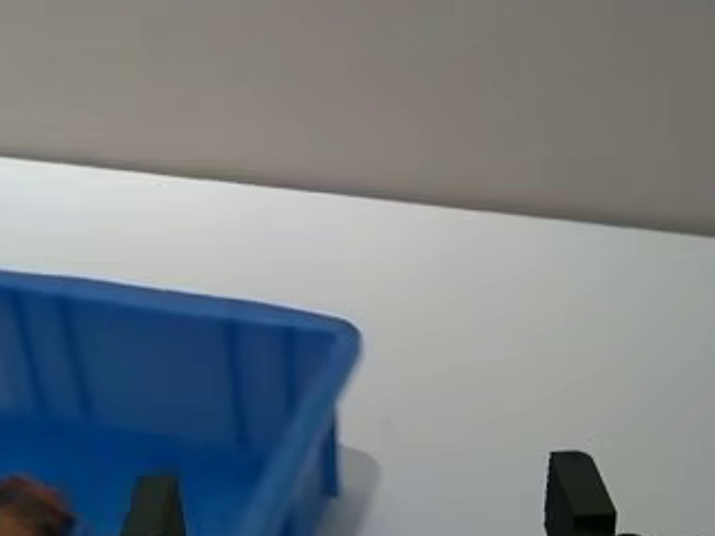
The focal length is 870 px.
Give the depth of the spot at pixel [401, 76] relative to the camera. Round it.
about 54 cm
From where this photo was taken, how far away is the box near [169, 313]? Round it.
about 34 cm
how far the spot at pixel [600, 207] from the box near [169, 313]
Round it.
about 31 cm
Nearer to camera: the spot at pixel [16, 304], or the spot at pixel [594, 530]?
the spot at pixel [594, 530]
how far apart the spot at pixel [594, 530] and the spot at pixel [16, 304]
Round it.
about 28 cm
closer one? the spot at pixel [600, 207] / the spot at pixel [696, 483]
the spot at pixel [696, 483]
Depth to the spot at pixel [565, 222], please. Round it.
about 55 cm
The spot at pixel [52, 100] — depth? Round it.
about 62 cm
